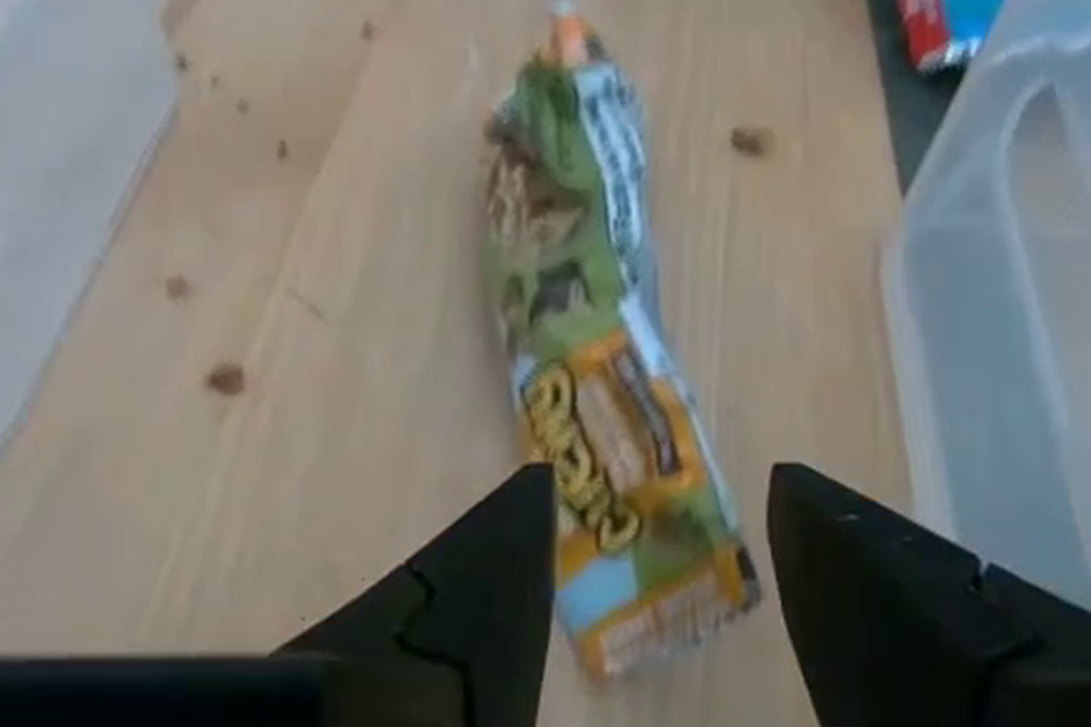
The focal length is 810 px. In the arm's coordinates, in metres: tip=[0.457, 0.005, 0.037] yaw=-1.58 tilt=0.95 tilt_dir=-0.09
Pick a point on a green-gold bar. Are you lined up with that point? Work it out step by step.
Green-gold bar: pixel (603, 457)
Where the gripper would land if lowered straight down: (649, 527)
Error right in the image ≈ -0.006 m
Error up in the image ≈ 0.012 m
Image right, in the arm's axes = (cos(yaw), sin(yaw)) = (cos(-1.58), sin(-1.58)) = (-0.009, -1.000)
Image up, in the arm's axes = (-sin(yaw), cos(yaw)) = (1.000, -0.009)
Move = error right × image right + error up × image up = -0.006 × (-0.009, -1.000) + 0.012 × (1.000, -0.009) = (0.012, 0.006) m
Target = tip + move = (0.457, 0.005) + (0.012, 0.006) = (0.469, 0.011) m
Distance to move = √(0.012² + 0.006²) = 0.013 m
Lined up (within 0.02 m)? 0.013 < 0.02, so yes
